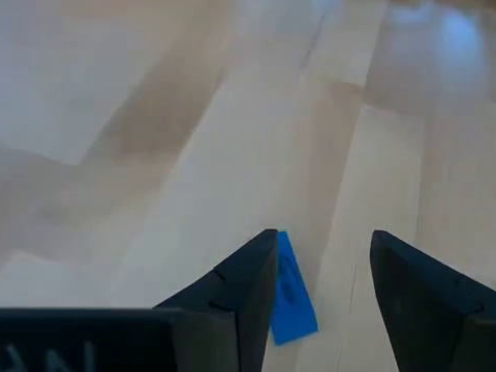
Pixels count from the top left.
**Question:** Teleop check: in the wrist view, should I jog up or down to line up with the blue eraser at (293, 323), and how far?
[A] 5.3 cm up
[B] 5.3 cm down
**Answer:** [B]

**Question:** I need the approach-axis distance from the fingertips to the blue eraser at (293, 323).
[A] 2.4 cm
[B] 1.2 cm
[C] 0.6 cm
**Answer:** [A]

**Question:** Please say if the blue eraser at (293, 323) is on the left or right of the tool.
[A] right
[B] left
**Answer:** [B]

